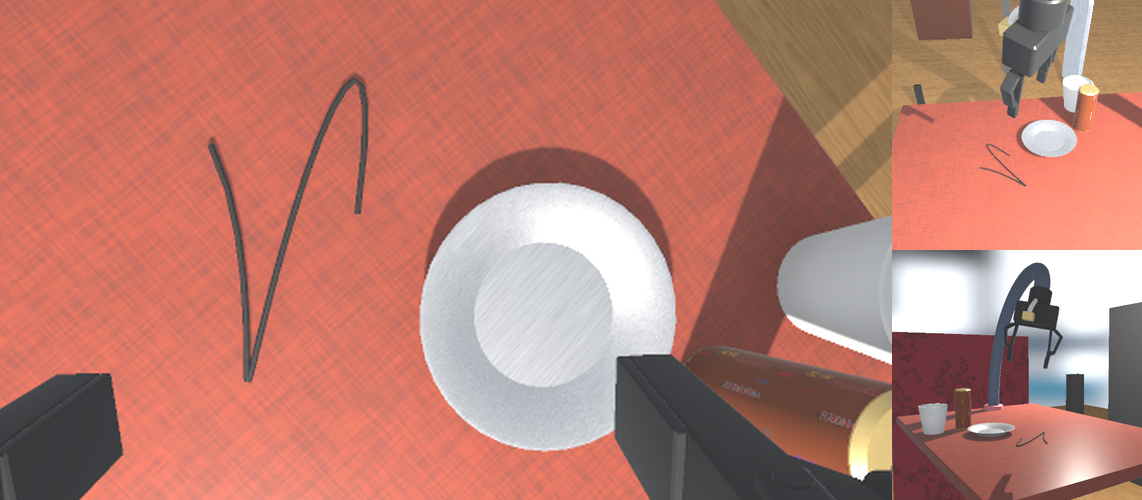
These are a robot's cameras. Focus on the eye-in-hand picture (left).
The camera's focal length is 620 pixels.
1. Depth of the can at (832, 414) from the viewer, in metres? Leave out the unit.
0.261
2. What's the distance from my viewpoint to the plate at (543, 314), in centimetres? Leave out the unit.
35.6
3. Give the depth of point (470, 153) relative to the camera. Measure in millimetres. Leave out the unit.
354
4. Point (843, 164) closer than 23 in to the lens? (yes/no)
no
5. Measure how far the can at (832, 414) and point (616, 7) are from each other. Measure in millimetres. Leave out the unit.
249
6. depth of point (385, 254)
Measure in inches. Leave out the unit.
13.5
